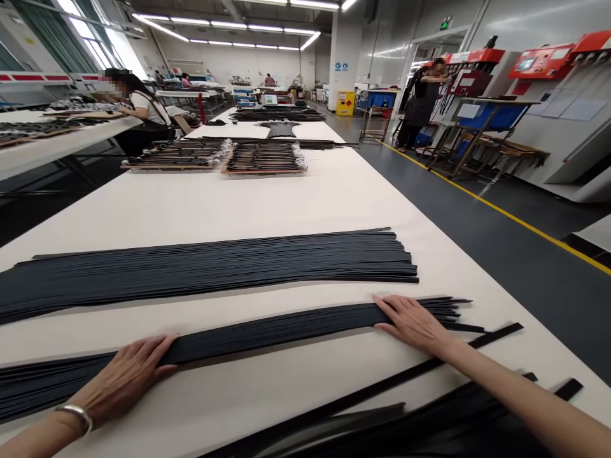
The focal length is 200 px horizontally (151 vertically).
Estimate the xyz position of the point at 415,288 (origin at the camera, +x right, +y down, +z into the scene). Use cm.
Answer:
(26.3, 18.8, 45.9)

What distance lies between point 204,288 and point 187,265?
0.283 feet

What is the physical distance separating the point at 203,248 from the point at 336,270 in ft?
1.140

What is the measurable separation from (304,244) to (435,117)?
12.774 feet

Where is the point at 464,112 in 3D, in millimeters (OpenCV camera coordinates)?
(1701, -1660, 1990)

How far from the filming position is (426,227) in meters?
0.656

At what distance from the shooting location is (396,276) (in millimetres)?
488

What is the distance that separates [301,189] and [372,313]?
66.4 cm

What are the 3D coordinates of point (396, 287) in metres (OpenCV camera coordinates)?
(0.216, 0.186, 0.462)

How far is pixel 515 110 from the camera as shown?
76.51 inches

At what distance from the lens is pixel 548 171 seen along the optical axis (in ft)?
6.995

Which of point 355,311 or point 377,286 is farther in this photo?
point 377,286

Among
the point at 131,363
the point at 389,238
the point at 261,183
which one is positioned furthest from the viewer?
the point at 261,183

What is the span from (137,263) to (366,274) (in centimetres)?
54.2

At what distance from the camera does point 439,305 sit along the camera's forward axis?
0.423 meters

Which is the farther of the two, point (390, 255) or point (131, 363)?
point (390, 255)

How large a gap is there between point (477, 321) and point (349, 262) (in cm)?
31.4

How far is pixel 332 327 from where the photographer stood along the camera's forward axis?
0.402 m

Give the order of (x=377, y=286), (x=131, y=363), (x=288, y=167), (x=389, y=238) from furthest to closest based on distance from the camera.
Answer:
(x=288, y=167) → (x=389, y=238) → (x=377, y=286) → (x=131, y=363)

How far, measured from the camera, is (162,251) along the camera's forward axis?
1.771 feet

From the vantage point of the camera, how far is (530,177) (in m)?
2.323

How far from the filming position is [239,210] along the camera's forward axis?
0.697m

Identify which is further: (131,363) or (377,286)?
(377,286)
